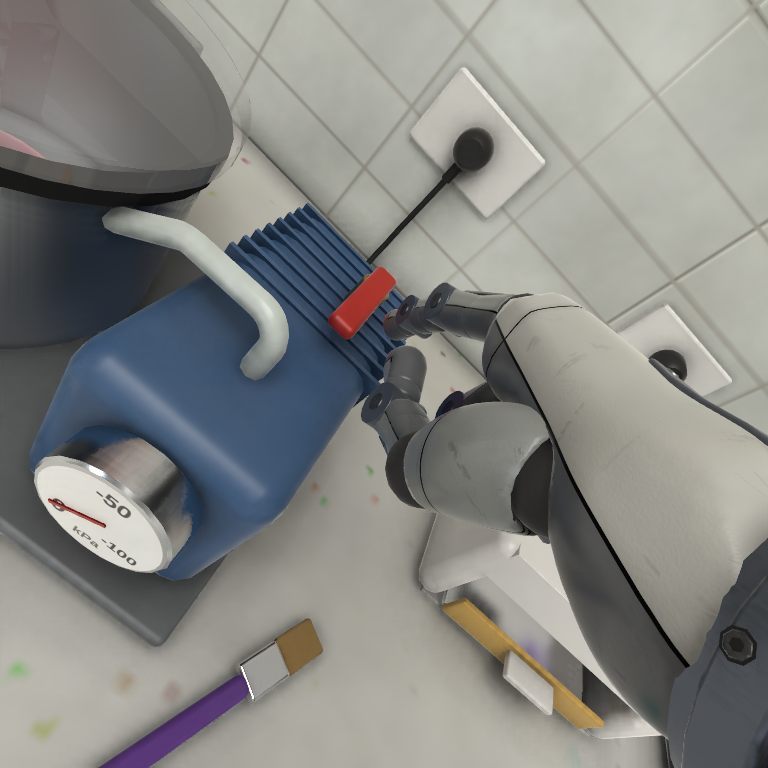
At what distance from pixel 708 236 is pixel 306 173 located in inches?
16.10

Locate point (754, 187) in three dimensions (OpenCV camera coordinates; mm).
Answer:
(319, -169, 411)

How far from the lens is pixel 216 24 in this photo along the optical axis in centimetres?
48.1

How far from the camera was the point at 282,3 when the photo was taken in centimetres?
45.3

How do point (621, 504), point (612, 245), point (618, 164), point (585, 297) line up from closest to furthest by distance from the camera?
1. point (621, 504)
2. point (618, 164)
3. point (612, 245)
4. point (585, 297)

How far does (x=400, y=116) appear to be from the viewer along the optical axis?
1.547ft

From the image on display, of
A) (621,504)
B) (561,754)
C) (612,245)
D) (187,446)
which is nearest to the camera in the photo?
(621,504)

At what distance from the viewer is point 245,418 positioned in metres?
0.192

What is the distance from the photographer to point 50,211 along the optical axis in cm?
19.3

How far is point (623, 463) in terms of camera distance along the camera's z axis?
7.7 cm

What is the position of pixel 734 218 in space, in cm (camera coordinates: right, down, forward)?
(31.3, -14.8, 42.7)

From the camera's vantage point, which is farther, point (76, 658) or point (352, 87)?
point (352, 87)

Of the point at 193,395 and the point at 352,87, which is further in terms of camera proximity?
the point at 352,87

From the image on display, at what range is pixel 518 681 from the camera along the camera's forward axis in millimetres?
341

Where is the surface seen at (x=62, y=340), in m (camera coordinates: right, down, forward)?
(-0.182, -0.025, 0.271)

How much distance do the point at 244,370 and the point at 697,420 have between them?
16.6 cm

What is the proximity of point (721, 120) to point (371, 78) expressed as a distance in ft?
1.012

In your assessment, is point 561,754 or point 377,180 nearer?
point 561,754

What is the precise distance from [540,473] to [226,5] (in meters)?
0.572

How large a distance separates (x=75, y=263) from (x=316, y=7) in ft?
1.239

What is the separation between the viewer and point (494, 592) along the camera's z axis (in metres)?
0.398

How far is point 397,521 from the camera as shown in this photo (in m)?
0.382

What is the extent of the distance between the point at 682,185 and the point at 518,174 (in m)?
0.143
